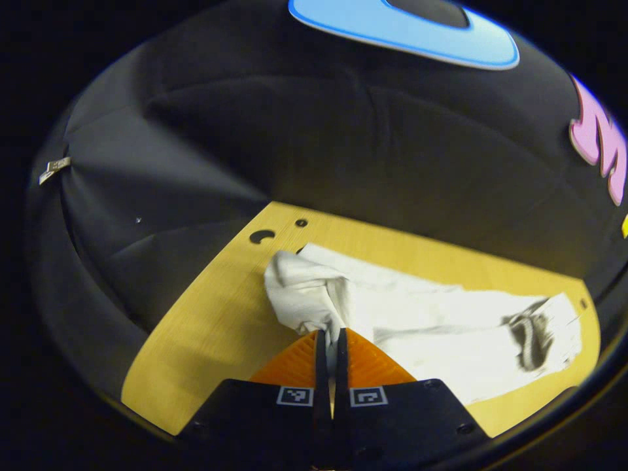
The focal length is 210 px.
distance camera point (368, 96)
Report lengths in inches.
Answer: approximately 7.0 in
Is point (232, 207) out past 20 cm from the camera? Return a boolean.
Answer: true
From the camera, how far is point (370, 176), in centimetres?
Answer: approximately 27.7 cm
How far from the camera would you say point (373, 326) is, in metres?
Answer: approximately 0.199 m
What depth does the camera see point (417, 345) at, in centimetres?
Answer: approximately 17.0 cm
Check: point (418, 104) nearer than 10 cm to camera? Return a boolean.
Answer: false
